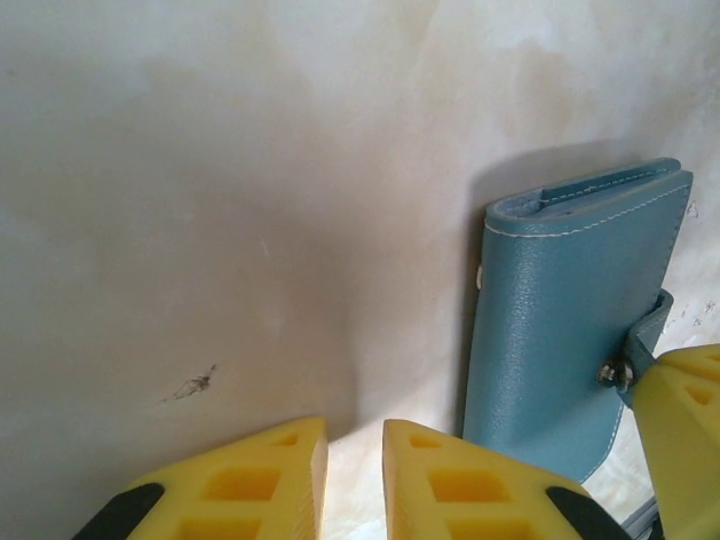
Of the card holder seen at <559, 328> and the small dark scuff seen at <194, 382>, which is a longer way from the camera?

The card holder.

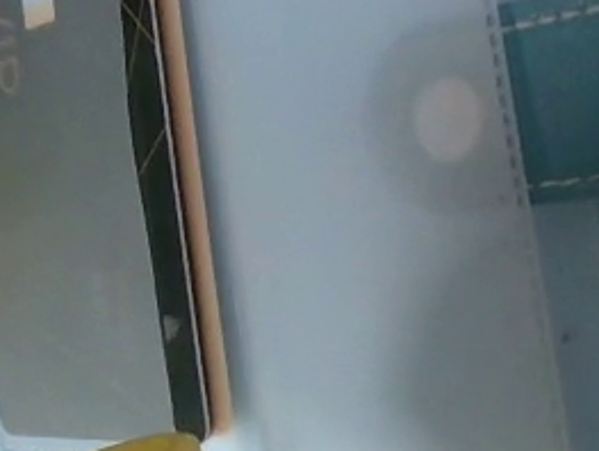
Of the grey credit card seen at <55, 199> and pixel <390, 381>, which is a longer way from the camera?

The grey credit card seen at <55, 199>.

